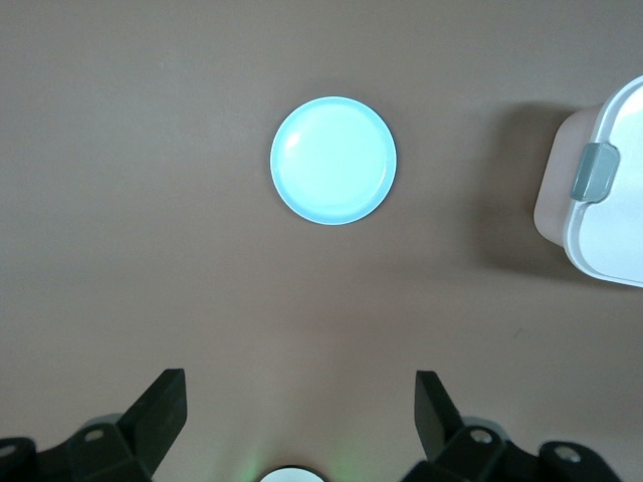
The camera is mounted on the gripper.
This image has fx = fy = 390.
range to the spot at x=529, y=462 (inches) = 4.0
the spot at x=87, y=94 depth from viewpoint (inches) = 22.9
distance the spot at x=529, y=462 to the spot at x=106, y=339 (inches) = 28.4
camera-to-spot at x=311, y=380 distance (inches) = 26.5
the spot at x=411, y=243 depth (from camera) (inches) = 24.3
